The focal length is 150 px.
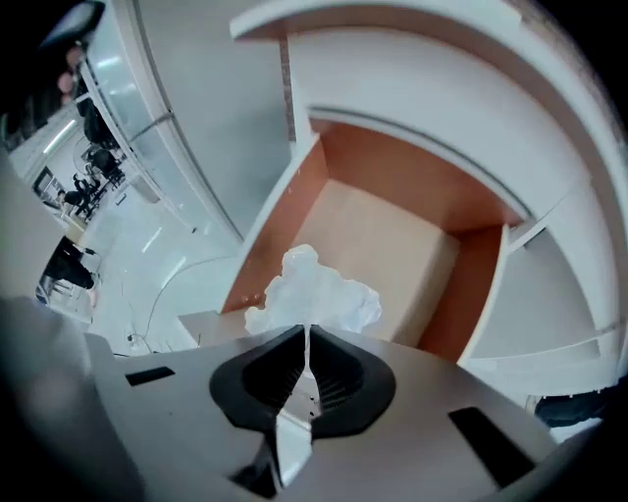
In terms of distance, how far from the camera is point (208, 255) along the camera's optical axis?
48.4 centimetres

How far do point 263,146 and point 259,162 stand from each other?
5.7 centimetres

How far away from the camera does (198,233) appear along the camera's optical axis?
0.50 metres

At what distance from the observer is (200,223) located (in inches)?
19.68

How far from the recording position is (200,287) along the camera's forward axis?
454mm

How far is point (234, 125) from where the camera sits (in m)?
0.34

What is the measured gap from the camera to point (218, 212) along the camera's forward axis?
461 mm

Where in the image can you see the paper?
[314, 293]

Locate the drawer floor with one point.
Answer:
[397,249]

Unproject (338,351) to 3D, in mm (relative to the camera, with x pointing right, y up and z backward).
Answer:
(13, -54, -70)

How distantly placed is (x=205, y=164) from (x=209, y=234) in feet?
0.86

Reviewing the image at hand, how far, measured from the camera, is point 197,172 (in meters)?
0.33

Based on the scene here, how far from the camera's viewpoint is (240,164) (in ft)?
1.40

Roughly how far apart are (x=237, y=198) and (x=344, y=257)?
1.521ft

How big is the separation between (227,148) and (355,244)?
1.562ft

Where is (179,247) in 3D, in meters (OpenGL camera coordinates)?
(-0.586, 0.019, -0.513)
